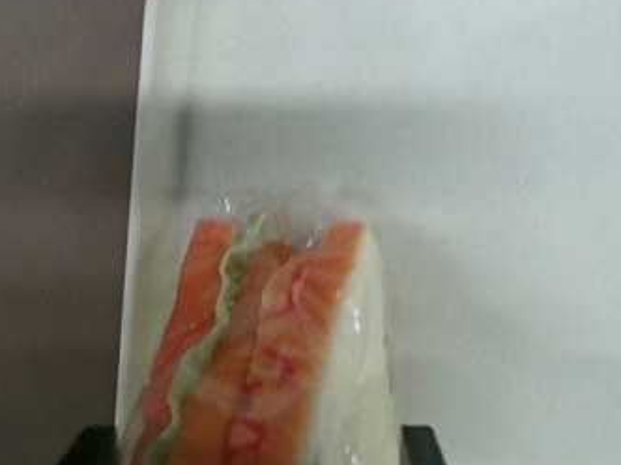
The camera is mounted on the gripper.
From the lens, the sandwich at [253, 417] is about 6.4 inches away.
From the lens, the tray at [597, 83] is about 7.7 inches away.
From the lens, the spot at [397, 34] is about 7.8 inches away.
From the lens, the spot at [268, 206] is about 8.5 inches away.
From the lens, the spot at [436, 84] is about 7.9 inches away.
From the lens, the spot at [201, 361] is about 7.0 inches away.
